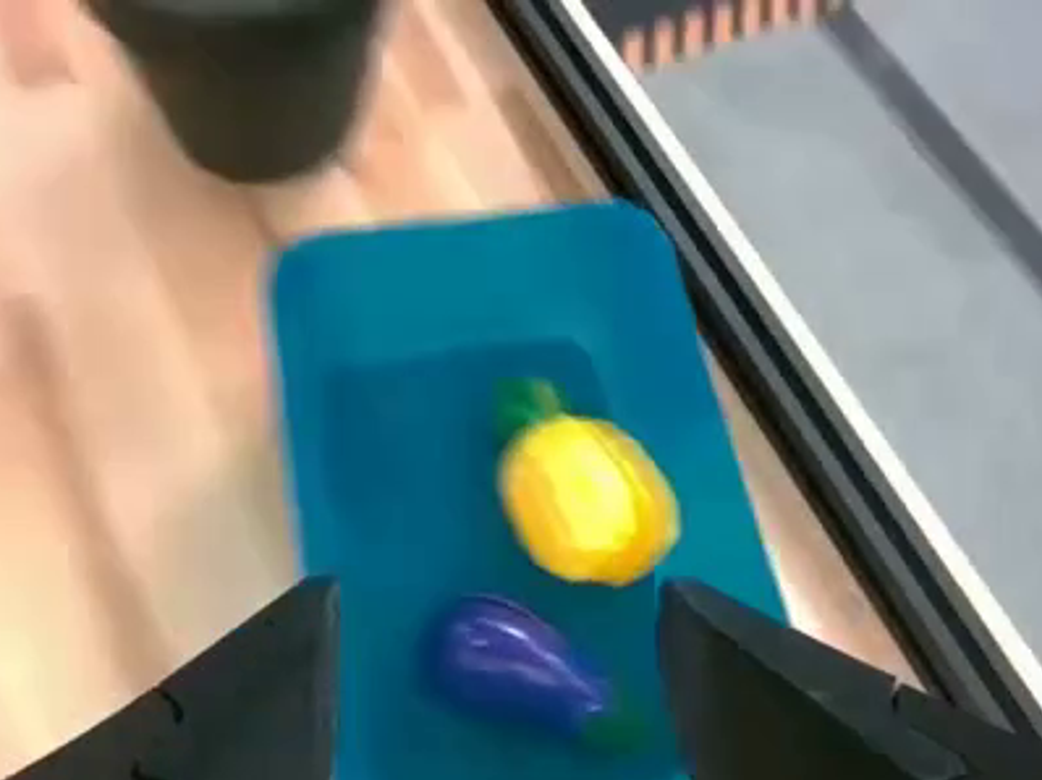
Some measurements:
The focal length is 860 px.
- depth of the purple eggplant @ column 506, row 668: 26.0 cm
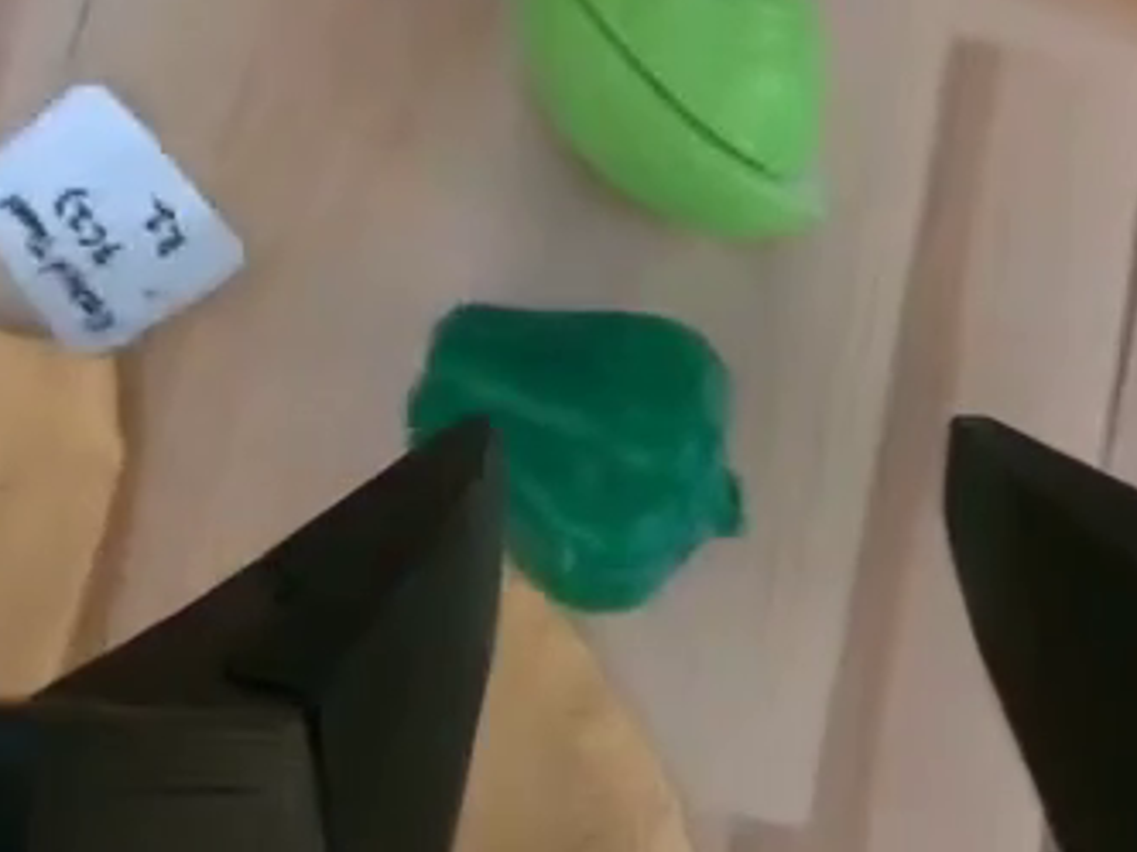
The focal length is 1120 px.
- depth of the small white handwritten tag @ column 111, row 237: 20.5 cm
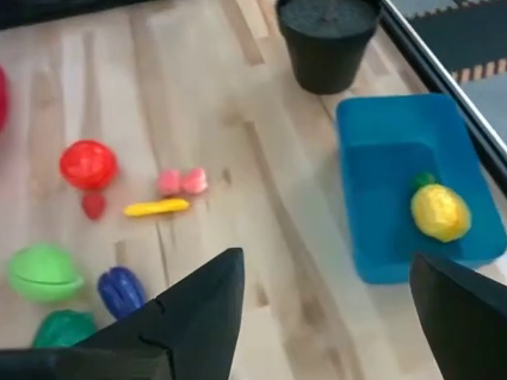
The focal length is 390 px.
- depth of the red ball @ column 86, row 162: 39.5 cm
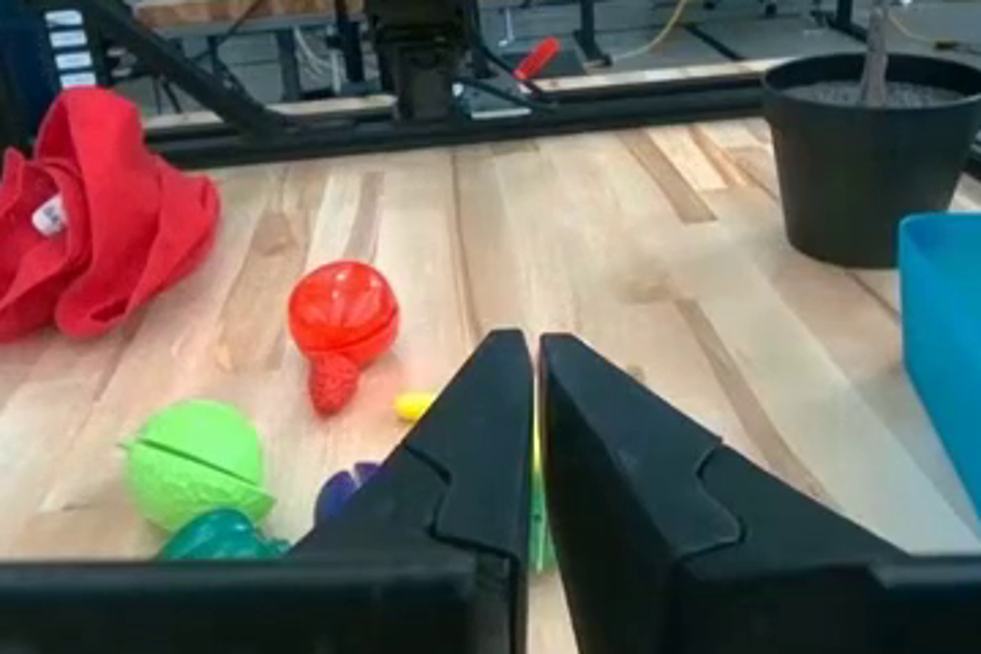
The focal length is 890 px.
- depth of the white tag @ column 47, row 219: 49.2 cm
